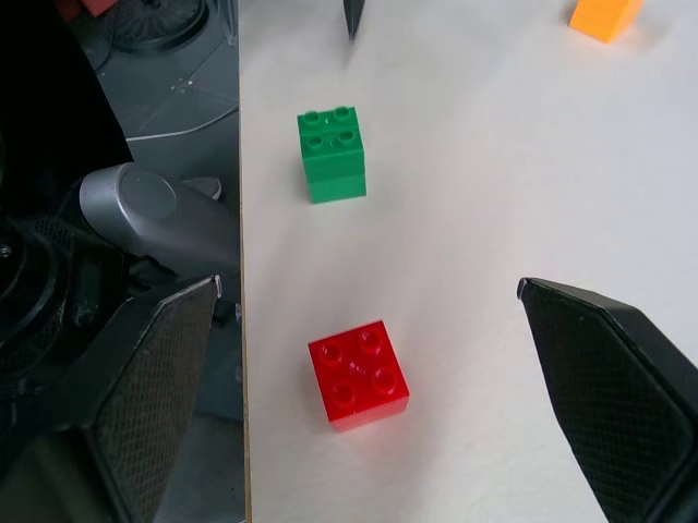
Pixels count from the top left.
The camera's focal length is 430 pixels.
The surface at [539, 44] and the red cube @ [358, 374] are 27.2 centimetres apart.
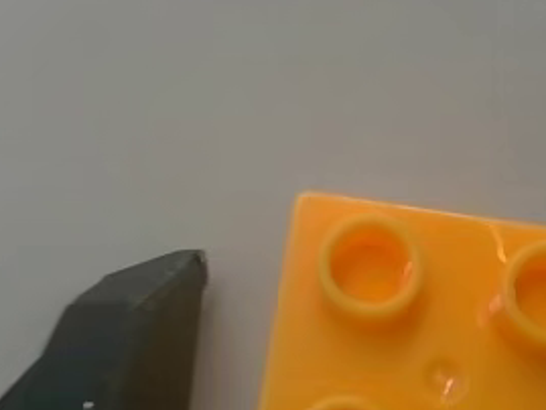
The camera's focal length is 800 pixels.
The surface at [222, 362] and the surface at [132, 281] are 1.7 centimetres apart.
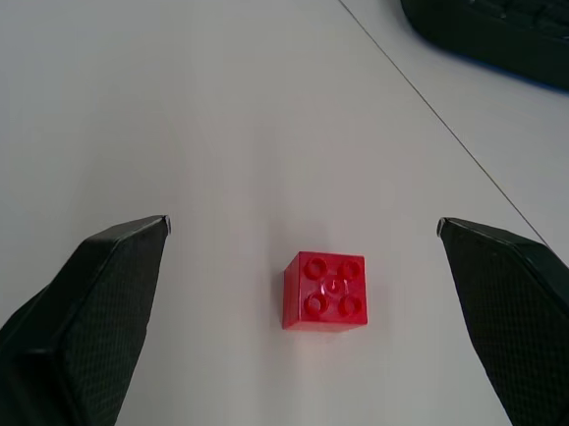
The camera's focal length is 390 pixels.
The red cube @ [325, 290] and the surface at [462, 144] are 17.8 centimetres apart.
